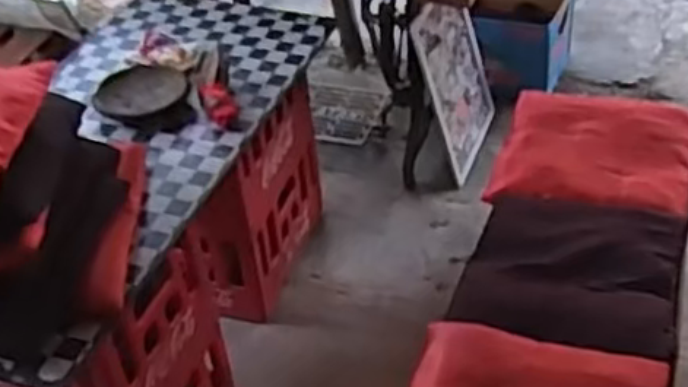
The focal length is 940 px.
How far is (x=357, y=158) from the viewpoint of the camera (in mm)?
2169

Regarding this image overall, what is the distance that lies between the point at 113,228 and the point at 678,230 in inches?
34.55

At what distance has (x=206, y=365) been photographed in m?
1.585

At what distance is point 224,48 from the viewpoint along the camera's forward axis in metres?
1.669

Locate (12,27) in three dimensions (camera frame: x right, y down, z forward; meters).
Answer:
(-0.729, -0.366, 2.143)

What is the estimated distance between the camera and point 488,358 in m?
1.335

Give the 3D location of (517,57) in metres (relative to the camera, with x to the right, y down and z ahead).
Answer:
(0.408, -0.318, 2.183)

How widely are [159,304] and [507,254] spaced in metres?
0.527

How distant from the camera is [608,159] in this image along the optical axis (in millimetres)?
1594

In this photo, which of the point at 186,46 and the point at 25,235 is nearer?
the point at 25,235

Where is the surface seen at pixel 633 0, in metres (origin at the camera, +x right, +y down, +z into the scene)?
(0.765, -0.510, 2.447)

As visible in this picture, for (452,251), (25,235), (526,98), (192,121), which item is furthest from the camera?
(452,251)

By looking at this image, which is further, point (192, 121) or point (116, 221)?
point (192, 121)

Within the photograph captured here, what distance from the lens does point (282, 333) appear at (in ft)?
5.998

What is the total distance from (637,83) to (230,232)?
116.1cm

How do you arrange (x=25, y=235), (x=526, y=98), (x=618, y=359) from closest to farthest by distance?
(x=25, y=235) < (x=618, y=359) < (x=526, y=98)

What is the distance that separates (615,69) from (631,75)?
0.151 ft

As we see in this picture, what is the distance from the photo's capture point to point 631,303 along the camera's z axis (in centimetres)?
136.9

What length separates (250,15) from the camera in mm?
1749

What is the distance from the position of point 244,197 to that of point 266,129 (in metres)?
0.136

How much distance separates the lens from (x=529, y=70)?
2.185 m

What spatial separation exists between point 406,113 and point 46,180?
104.9 cm

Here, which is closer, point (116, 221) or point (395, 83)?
point (116, 221)
